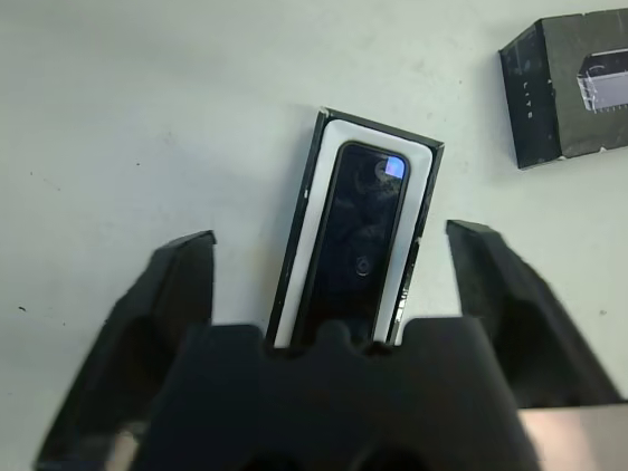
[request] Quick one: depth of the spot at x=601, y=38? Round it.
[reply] 5 inches
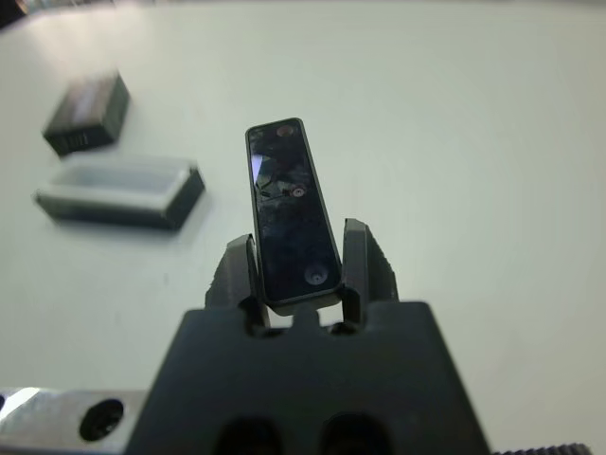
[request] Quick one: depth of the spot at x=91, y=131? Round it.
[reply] 10 inches
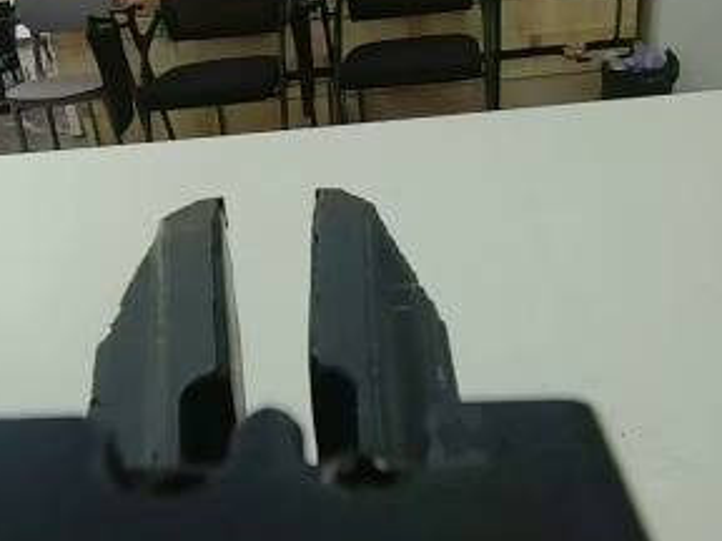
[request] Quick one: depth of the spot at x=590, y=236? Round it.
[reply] 17 inches
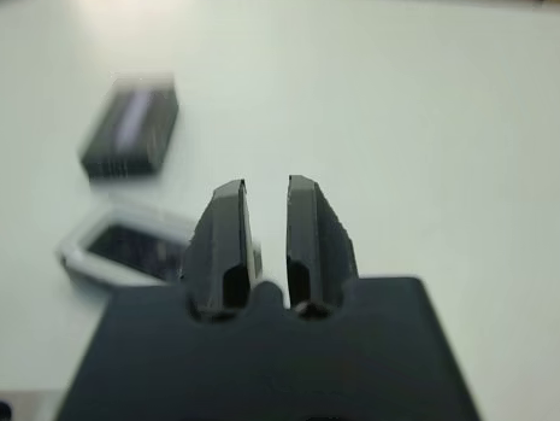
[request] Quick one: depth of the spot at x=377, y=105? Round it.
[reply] 13 inches
